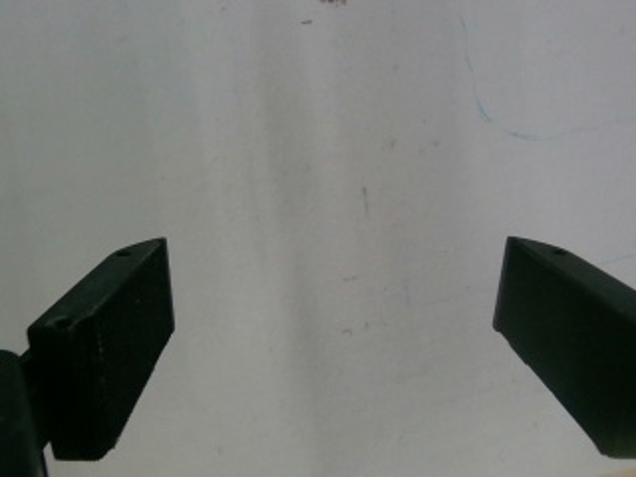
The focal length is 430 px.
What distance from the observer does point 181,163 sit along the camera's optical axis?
20.0 cm

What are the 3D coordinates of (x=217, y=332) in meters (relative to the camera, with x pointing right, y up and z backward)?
(-0.050, -0.047, -0.212)

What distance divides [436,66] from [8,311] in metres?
0.24

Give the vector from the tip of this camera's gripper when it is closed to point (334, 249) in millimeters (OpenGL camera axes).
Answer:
(5, 3, -102)

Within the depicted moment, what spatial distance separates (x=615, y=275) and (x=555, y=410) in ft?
0.26

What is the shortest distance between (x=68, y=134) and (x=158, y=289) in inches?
5.50

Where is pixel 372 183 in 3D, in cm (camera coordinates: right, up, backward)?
(2.6, 2.7, -21.3)

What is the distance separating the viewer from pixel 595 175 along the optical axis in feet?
0.75

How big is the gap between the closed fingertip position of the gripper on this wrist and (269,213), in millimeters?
101

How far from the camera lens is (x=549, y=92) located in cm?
21.9

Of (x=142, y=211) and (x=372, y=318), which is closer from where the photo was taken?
(x=142, y=211)

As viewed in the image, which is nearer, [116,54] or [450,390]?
[116,54]

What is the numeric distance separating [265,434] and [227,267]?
0.09m

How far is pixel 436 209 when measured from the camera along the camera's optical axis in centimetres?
21.9

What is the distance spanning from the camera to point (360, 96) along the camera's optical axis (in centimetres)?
20.7

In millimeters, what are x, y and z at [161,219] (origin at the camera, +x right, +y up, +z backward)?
(-75, 9, -202)

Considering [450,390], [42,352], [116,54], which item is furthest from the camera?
[450,390]

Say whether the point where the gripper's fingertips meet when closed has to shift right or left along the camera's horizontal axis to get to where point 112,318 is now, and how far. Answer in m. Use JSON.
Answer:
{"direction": "left", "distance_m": 0.038}

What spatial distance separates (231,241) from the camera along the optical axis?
20.7 cm

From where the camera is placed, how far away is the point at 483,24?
211mm

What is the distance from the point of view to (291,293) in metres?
0.21

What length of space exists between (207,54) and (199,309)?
0.12 m

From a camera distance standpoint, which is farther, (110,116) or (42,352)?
(110,116)

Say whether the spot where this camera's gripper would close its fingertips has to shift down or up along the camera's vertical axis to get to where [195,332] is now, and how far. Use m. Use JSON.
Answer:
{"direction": "down", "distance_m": 0.038}

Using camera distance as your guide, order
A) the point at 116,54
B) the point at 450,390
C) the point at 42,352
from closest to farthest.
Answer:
the point at 42,352 → the point at 116,54 → the point at 450,390

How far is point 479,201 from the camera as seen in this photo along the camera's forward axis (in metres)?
0.22
